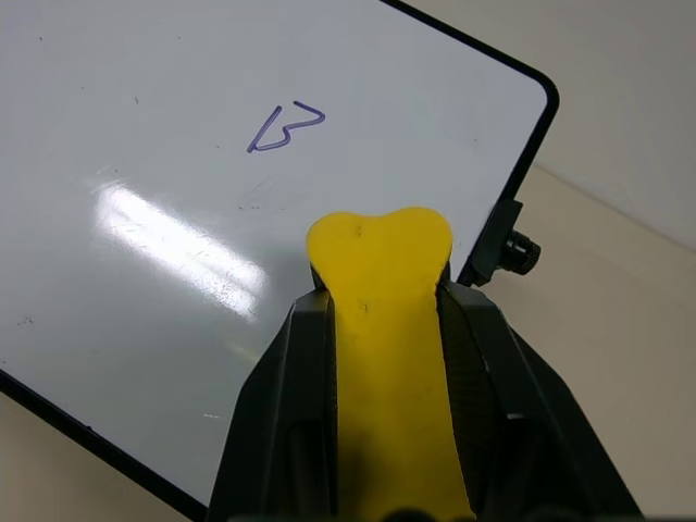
(1) How far from the camera would you say point (46, 398) is (millimeters)?
Solution: 122 mm.
(2) Which is nearer to the camera, would you say: point (312, 241) or point (312, 178)?
Solution: Point (312, 241).
(3) How far is point (494, 373) from point (294, 37) (millimeters)?
Solution: 165 mm.
(4) Point (494, 373) closer than point (318, 106)? Yes or no?
Solution: Yes.
(5) I need to know if point (168, 113) is closer than 70 mm to the camera. Yes or no?
Solution: No.
(6) Estimate depth: point (294, 37). (Unit: millimeters)
Solution: 180 mm.
